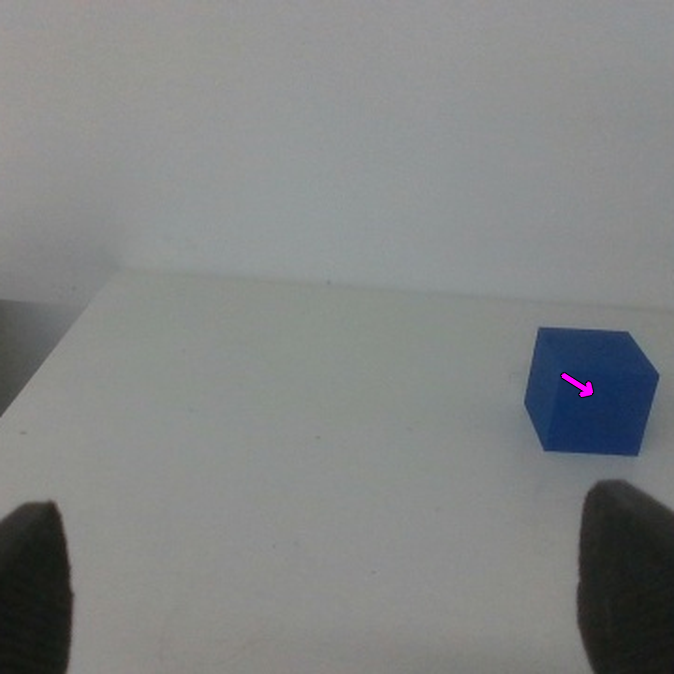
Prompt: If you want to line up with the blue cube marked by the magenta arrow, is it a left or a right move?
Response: Confirmed: right.

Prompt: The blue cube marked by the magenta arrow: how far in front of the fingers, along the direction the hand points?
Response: Estimated 30.5 cm.

